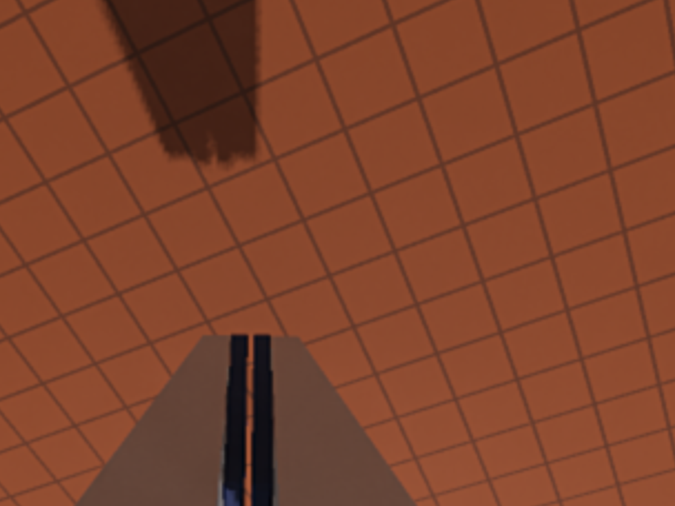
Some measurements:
distance camera the spot at (587, 291)
Answer:
~122 mm
From the camera, how far is the spot at (176, 247)?
Answer:
~111 mm
What's the camera depth reading for the spot at (469, 360)?
Answer:
~127 mm
I want to know how far the spot at (658, 418) is from the camera.
Answer:
~138 mm
What's the range from the camera to the spot at (278, 114)?
Answer:
~102 mm
Give me the range from the camera to the spot at (325, 285).
Answer:
~117 mm
What depth would a depth sensor at the camera report for the spot at (338, 318)?
Answer:
~120 mm
